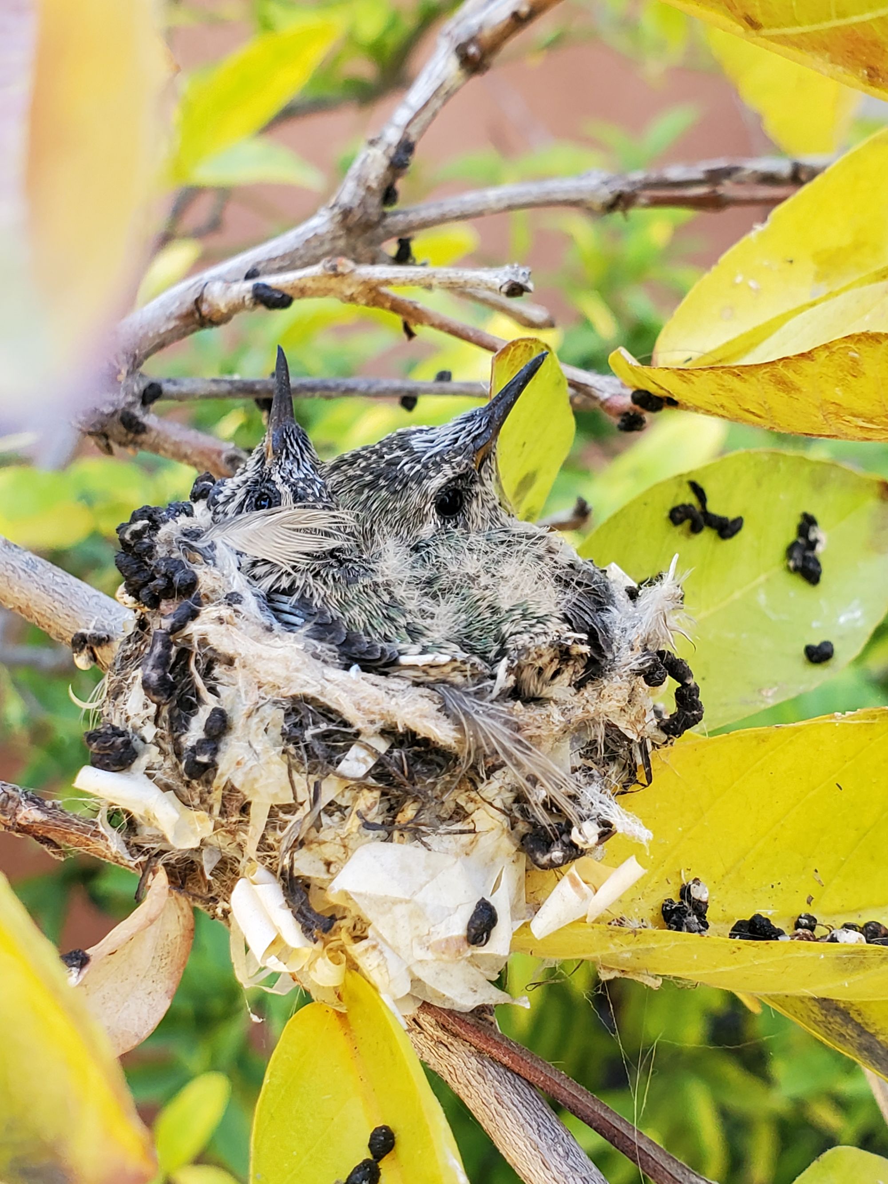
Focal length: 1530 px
Before I pick it up, is the hummingbird chick @ (478, 547) wider than 1 cm? (yes/no)
Yes.

How far apart, point to point, are the green leaf @ (532, 428) and the hummingbird nest @ (374, 709) (centimeters)? Roughly is fine.
3 cm.

What would you say the width of the hummingbird nest @ (374, 709) is (centimeters)? Roughly is fine.
5 cm.

Estimate the real-world distance between the bare branch @ (620, 192) and the white paper scrap in nest @ (430, 921). Answer in centimeters. Roughly is fine.
7 cm.

From the camera, how far is the hummingbird nest @ (374, 709) (centimeters)? Roughly is fine.
11 cm.

